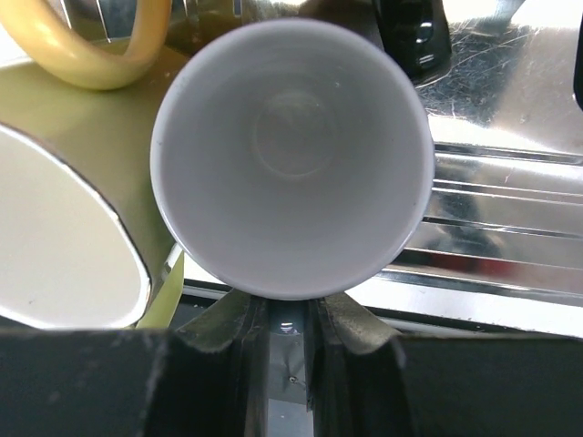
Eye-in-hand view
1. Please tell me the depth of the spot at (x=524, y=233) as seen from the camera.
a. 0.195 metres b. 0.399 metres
a. 0.195 metres
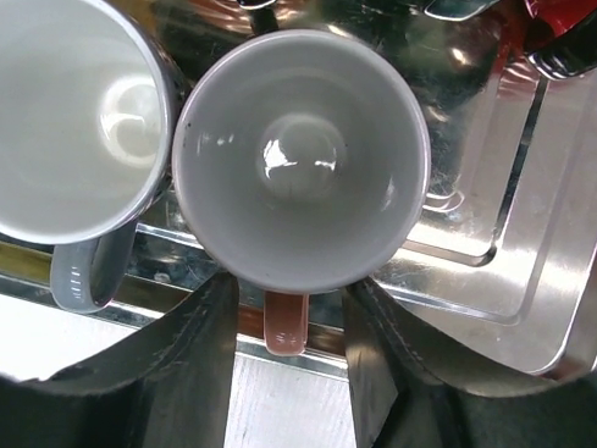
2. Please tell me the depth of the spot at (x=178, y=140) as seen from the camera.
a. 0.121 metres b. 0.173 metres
a. 0.121 metres
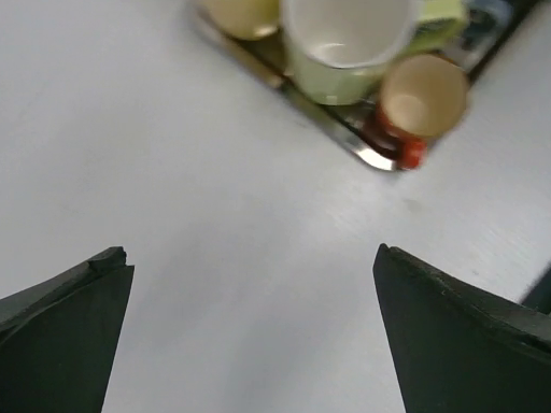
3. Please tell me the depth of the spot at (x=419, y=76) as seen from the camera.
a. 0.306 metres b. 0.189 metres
a. 0.306 metres
